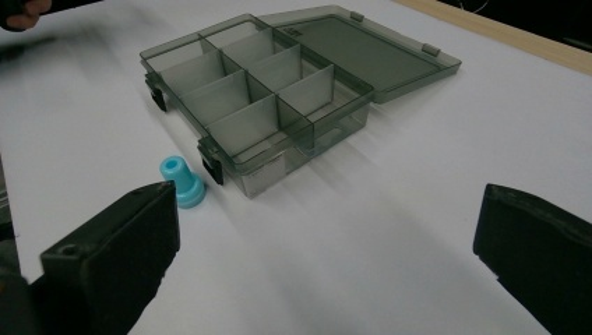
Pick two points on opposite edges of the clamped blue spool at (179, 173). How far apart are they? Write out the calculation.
Actual span ≈ 3.9 cm
Edges: (171, 157), (195, 204)
Span in the image = √((195 − 171)² + (204 − 157)²) = 53 px
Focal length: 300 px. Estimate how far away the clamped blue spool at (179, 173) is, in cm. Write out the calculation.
Depth = focal length × actual span ÷ span in the image = 300 × 3.9 ÷ 53 = 22.1 cm
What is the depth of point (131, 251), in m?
0.067
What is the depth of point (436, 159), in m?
0.245
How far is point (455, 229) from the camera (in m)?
0.205
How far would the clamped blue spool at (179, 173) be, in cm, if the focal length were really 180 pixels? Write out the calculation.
Depth = focal length × actual span ÷ span in the image = 180 × 3.9 ÷ 53 = 13.2 cm
